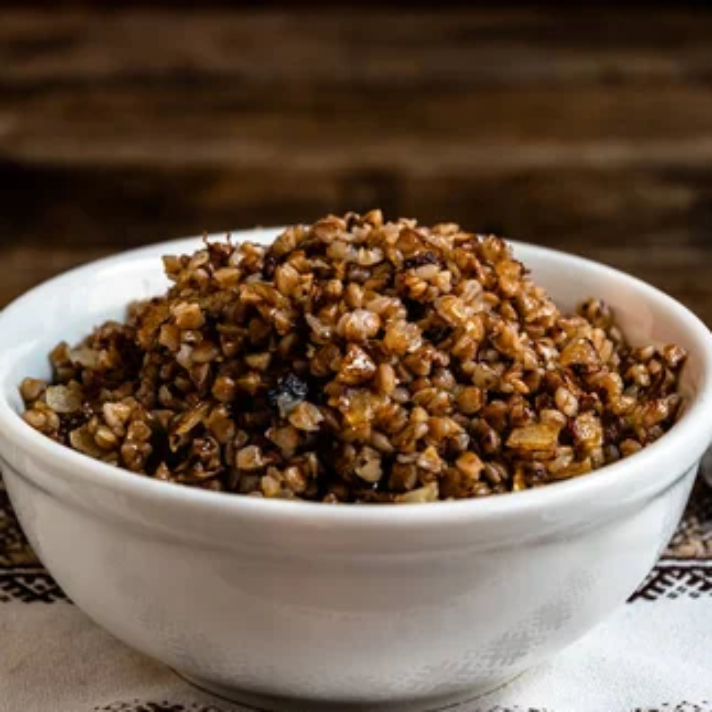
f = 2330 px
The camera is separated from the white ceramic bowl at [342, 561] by 0.425 m.
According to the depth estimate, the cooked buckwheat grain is 0.443 m from the camera.
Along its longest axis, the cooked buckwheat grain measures 0.126 m.
